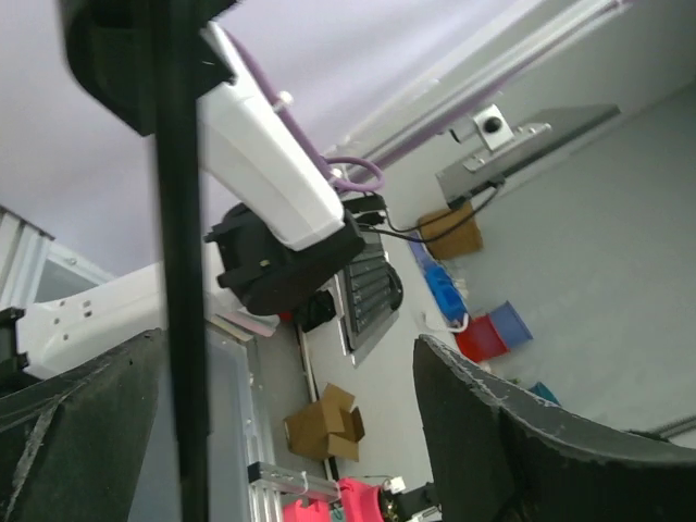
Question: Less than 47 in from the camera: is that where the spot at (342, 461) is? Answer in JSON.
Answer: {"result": false}

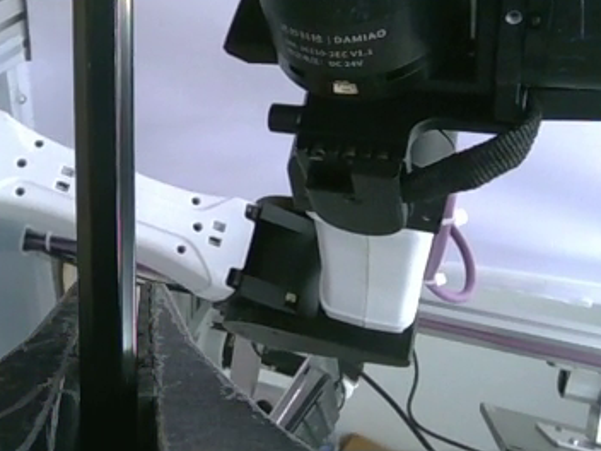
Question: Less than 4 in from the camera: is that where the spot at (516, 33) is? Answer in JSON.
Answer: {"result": false}

